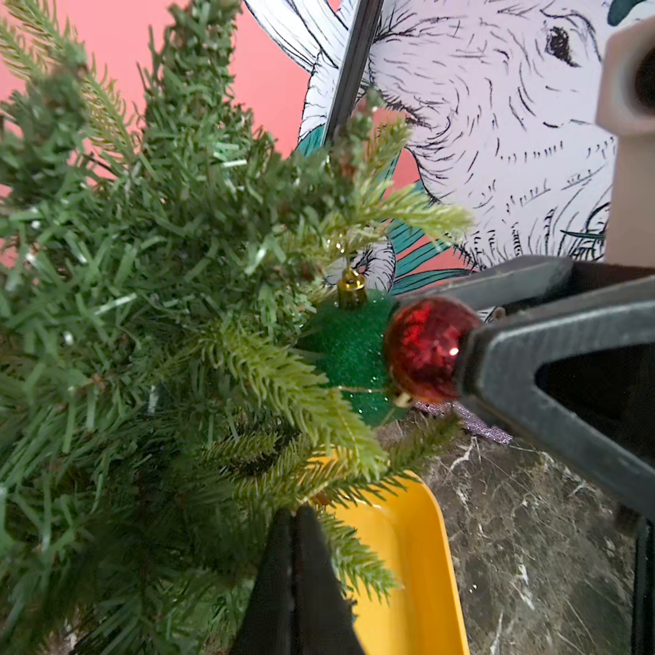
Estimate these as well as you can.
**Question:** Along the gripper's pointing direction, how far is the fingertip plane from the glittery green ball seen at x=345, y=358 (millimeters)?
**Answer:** About 54 millimeters.

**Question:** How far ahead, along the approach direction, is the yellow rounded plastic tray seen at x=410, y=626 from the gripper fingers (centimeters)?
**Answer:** About 12.4 centimeters.

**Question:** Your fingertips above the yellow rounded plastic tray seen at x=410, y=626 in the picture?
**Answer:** Yes.

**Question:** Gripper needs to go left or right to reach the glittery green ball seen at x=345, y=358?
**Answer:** Right.

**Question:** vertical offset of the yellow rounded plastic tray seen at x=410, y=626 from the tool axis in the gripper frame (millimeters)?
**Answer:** 313 millimeters down.

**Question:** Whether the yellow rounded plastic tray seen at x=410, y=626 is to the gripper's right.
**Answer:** Yes.

